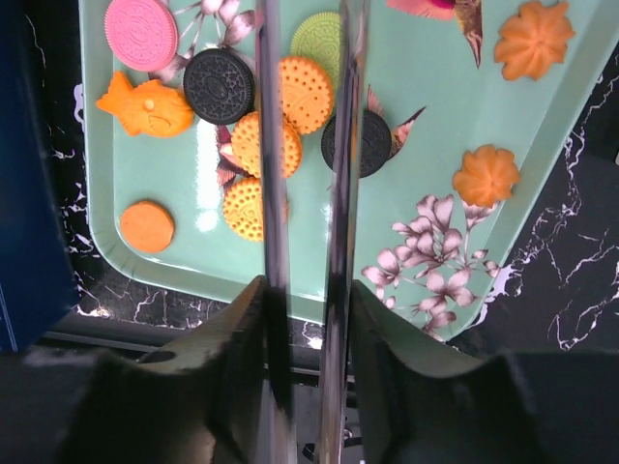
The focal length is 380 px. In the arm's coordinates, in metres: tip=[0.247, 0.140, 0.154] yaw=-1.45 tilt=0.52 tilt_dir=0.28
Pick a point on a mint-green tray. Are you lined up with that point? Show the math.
Mint-green tray: pixel (426, 126)
Going straight down, the gripper lands at: (327, 197)
Gap right in the picture ≈ 0.065 m
Gap up in the picture ≈ 0.051 m
Picture right, in the arm's axes = (cos(yaw), sin(yaw)) = (cos(-1.45), sin(-1.45)) = (0.121, -0.993)
Picture up, in the arm's axes = (-sin(yaw), cos(yaw)) = (0.993, 0.121)
Move = gap right × picture right + gap up × picture up = 0.065 × (0.121, -0.993) + 0.051 × (0.993, 0.121) = (0.059, -0.058) m
Target = tip + move = (0.247, 0.140) + (0.059, -0.058) = (0.306, 0.082) m
Length of the move = √(0.059² + (-0.058)²) = 0.083 m
Lined up (within 0.02 m)? 0.083 ≥ 0.02, so no
